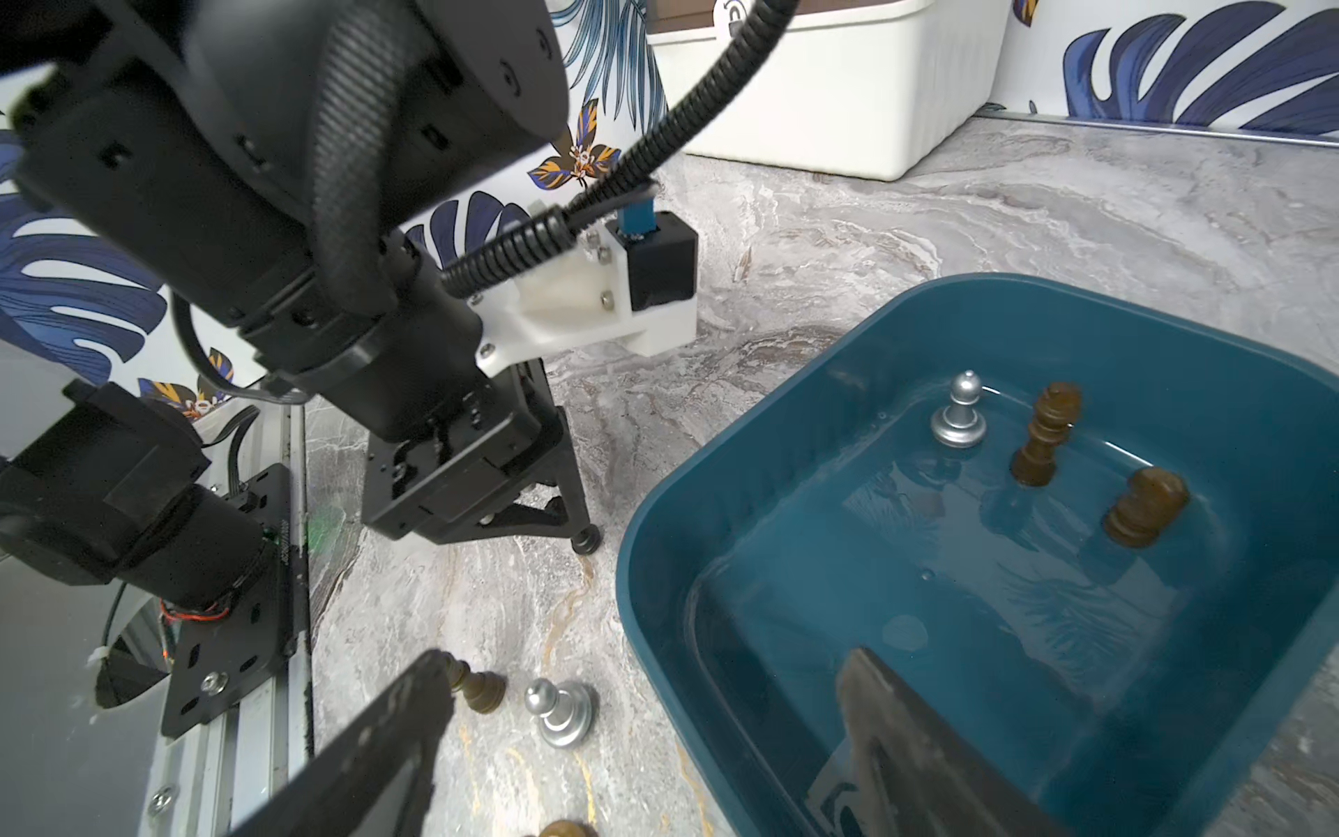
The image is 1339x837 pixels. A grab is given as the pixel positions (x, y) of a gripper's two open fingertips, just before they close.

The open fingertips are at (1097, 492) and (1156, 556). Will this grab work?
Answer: Yes

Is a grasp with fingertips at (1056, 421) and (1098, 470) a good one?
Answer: No

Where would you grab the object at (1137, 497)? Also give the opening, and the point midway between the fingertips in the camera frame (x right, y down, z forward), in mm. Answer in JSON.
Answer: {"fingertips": [[1069, 554], [1193, 492]], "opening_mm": 59, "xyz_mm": [203, 45, 196]}

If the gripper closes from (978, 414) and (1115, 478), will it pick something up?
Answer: Yes

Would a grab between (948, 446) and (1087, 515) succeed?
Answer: No

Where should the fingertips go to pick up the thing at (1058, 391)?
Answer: [[1010, 405], [1079, 485]]

